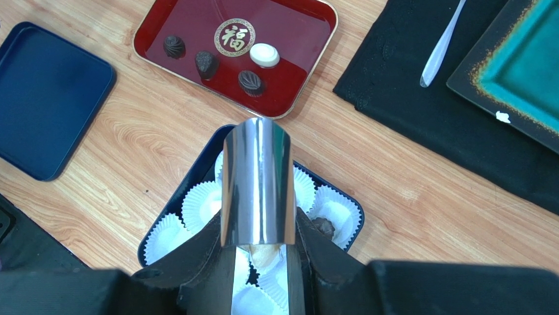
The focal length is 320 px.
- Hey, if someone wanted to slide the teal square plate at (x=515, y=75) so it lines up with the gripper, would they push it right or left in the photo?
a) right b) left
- b
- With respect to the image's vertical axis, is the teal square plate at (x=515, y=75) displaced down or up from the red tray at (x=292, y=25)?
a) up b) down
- b
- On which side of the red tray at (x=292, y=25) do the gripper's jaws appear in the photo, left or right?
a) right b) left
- b
